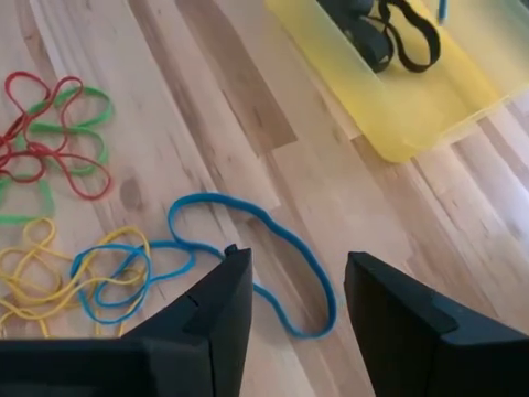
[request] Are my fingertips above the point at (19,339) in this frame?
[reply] Yes
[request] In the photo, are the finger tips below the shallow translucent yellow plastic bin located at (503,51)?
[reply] Yes
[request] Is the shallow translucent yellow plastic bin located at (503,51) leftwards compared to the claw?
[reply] No
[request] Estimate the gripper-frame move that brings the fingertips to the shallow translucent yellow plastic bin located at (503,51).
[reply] Right 9.1 inches / up 2.8 inches / forward 12.0 inches
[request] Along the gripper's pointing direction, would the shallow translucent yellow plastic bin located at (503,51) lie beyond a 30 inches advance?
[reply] No
